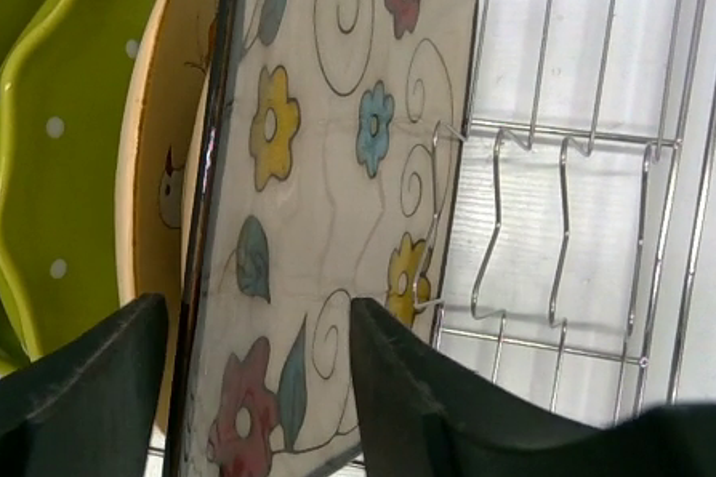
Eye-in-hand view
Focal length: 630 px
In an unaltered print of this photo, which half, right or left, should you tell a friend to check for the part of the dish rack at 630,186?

Right

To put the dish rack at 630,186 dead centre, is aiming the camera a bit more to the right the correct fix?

Yes

